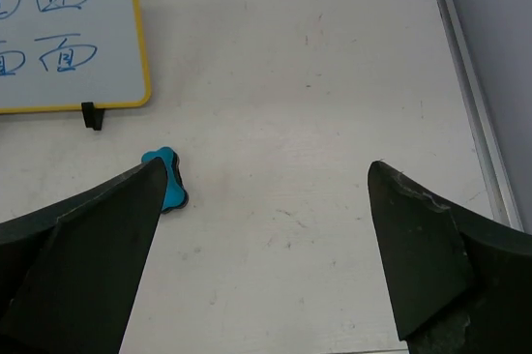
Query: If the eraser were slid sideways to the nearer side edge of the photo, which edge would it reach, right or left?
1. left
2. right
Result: 1.
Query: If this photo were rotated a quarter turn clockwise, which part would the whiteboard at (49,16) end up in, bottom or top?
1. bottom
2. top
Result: 2.
